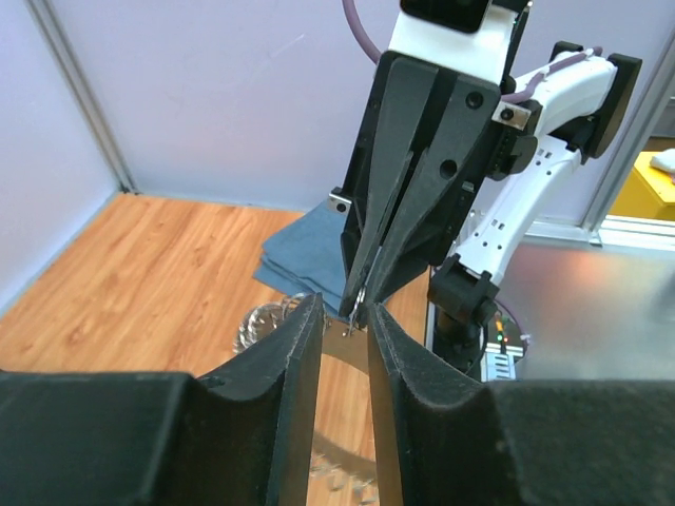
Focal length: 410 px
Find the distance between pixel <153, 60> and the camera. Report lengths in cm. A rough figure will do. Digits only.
76
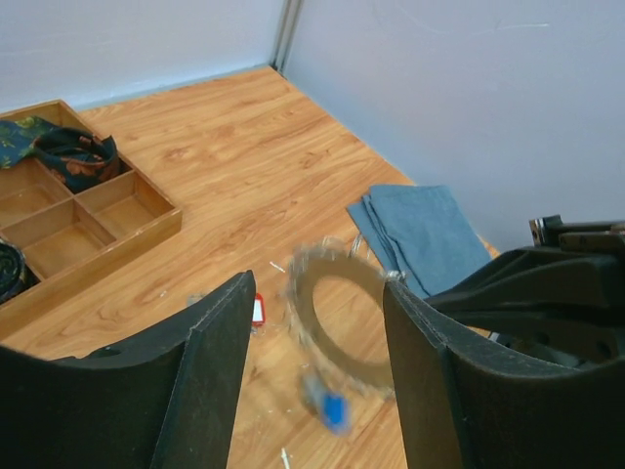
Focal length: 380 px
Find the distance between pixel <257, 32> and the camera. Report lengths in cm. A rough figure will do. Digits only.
83
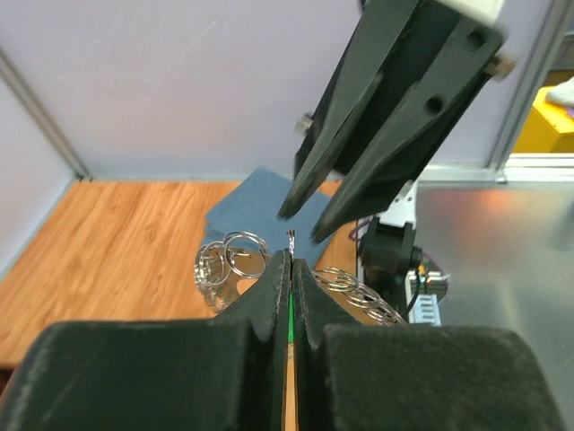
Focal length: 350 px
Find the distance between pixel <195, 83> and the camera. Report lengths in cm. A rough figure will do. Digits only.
71
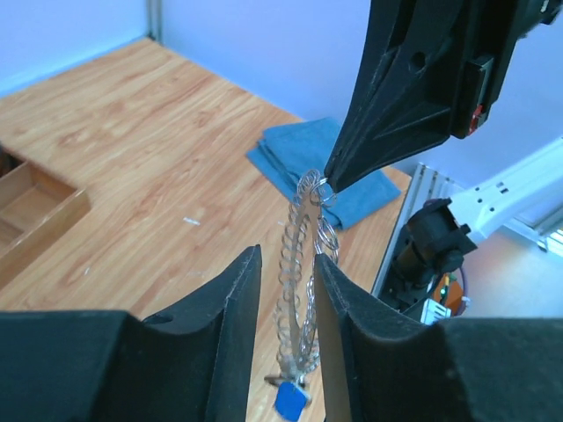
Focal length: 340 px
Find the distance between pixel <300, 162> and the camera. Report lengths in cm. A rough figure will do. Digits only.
65
